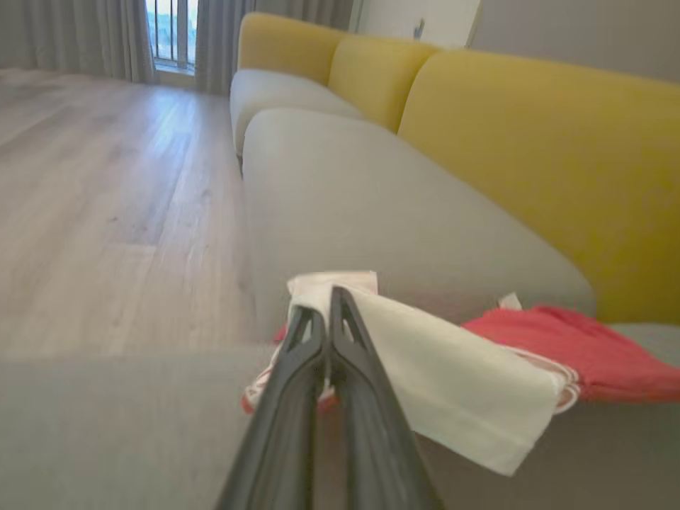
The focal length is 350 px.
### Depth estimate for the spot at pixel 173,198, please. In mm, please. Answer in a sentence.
The spot at pixel 173,198 sits 1240 mm from the camera.

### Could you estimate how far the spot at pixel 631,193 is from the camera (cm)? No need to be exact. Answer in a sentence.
The camera sees the spot at pixel 631,193 at a depth of 63 cm.

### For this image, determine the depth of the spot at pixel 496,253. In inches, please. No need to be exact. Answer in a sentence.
The range from the camera to the spot at pixel 496,253 is 23 in.

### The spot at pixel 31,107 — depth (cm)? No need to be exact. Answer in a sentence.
The distance from the camera to the spot at pixel 31,107 is 178 cm.

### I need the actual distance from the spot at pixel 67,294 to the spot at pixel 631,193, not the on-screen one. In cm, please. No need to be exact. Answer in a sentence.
The estimated distance from the spot at pixel 631,193 to the spot at pixel 67,294 is 117 cm.

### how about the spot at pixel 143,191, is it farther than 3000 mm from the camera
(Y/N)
N

